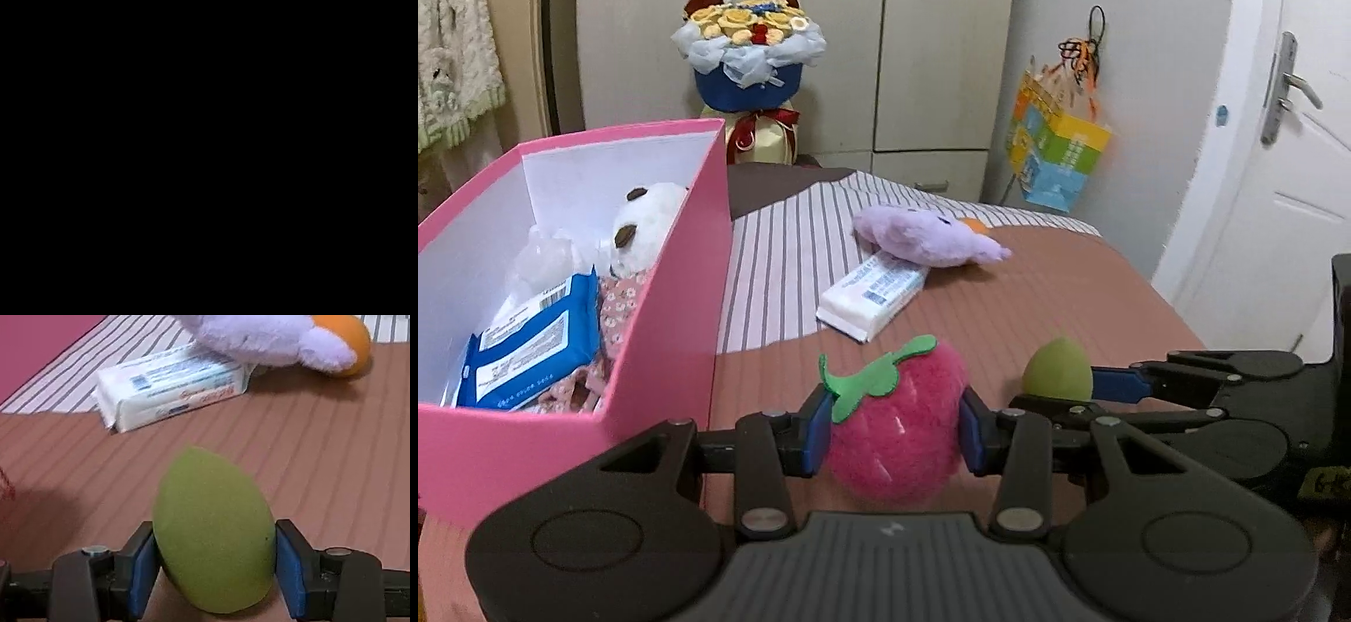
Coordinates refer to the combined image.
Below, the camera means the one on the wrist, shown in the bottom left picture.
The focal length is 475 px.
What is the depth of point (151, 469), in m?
0.233
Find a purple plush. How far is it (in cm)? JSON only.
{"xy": [253, 324], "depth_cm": 24.4}
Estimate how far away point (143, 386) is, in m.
0.258
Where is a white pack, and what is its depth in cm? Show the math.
Pixel: (169, 385)
Edges: (97, 405), (236, 362)
Size in pixels = √((236 - 97)² + (405 - 362)²) = 145 px
Real size ≈ 8.4 cm
Distance = focal length · real size / size in pixels = 475 · 8.4 / 145 = 27.5 cm
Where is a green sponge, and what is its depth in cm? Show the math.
Pixel: (215, 537)
Edges: (158, 550), (271, 511)
Size in pixels = √((271 - 158)² + (550 - 511)²) = 120 px
Real size ≈ 3.4 cm
Distance = focal length · real size / size in pixels = 475 · 3.4 / 120 = 13.5 cm
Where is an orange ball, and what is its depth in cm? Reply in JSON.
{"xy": [348, 334], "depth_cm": 26.2}
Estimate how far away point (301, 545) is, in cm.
11.7
